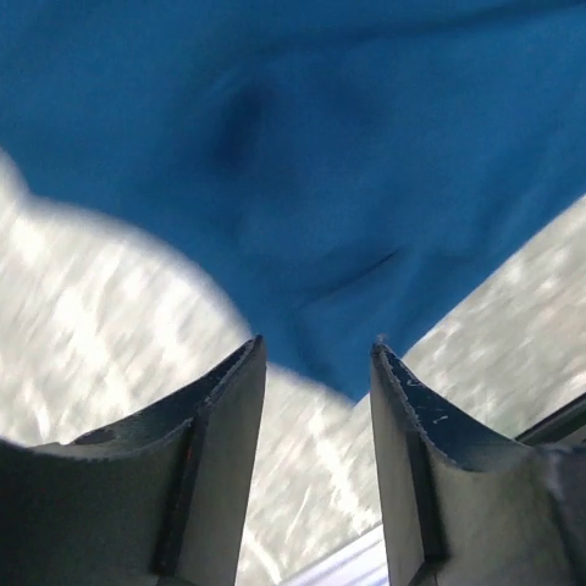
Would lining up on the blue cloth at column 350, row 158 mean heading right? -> Yep
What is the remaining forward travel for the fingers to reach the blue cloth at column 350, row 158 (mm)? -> 112 mm
